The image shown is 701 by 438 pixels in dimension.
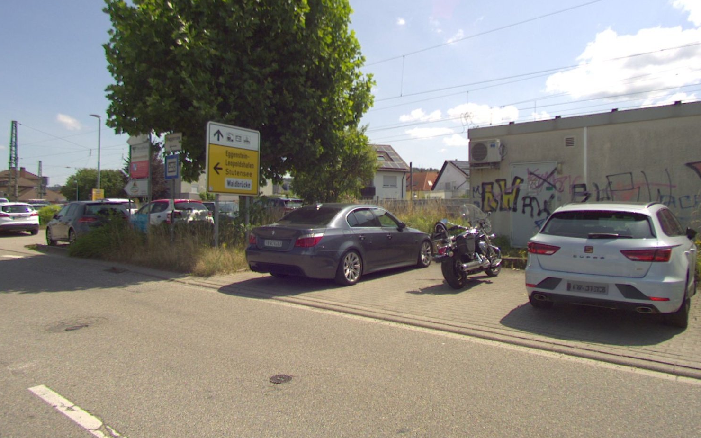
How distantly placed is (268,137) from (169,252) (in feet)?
15.1

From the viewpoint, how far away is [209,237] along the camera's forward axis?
35.5 feet

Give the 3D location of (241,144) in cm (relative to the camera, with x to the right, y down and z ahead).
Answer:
(-249, -166, 1067)

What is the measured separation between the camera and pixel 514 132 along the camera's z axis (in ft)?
41.5

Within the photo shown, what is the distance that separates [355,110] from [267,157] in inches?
111

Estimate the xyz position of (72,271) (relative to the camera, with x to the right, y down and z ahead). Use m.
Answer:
(-6.23, 1.14, 10.46)

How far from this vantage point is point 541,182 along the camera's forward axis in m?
12.3

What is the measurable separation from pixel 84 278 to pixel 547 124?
11.3 meters

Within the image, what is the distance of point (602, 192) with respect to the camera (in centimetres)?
1137

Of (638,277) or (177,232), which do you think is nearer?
(638,277)

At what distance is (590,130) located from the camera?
11.5m

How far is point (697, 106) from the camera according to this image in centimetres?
1010

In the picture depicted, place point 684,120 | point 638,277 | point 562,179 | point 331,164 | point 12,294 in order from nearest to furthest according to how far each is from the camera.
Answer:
point 638,277, point 12,294, point 684,120, point 562,179, point 331,164

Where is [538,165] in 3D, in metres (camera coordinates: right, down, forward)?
(4.84, -1.34, 12.32)

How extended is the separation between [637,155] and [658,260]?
22.5 feet

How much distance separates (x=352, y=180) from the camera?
19088 mm

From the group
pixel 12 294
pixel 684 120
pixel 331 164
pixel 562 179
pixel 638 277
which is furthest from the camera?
pixel 331 164

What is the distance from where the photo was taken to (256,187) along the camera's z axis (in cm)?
1108

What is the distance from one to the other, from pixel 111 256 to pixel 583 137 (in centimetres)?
1198

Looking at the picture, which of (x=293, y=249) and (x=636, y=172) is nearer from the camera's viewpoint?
(x=293, y=249)

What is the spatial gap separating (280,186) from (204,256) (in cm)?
710

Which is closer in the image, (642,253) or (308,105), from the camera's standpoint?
(642,253)

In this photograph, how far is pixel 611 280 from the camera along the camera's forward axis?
519 centimetres
